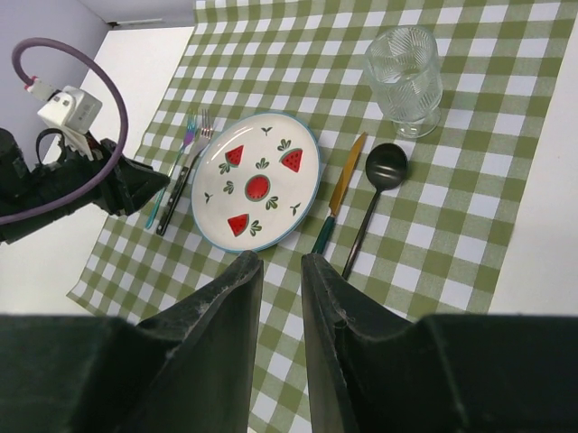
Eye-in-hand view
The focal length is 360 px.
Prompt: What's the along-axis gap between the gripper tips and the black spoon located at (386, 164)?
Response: Roughly 21.7 cm.

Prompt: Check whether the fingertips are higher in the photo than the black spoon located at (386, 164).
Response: No.

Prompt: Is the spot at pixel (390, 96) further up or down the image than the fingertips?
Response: Up.

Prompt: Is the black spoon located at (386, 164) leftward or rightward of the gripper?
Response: Right.

